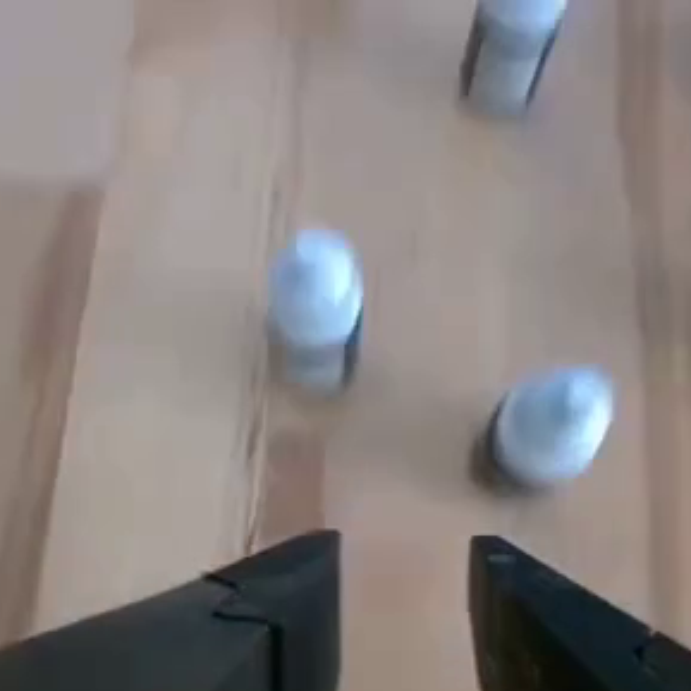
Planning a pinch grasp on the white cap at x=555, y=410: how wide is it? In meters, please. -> 0.020
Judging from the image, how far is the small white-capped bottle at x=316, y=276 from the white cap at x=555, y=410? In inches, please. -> 1.7
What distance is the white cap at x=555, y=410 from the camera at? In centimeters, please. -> 12.3
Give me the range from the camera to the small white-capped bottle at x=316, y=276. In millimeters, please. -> 128
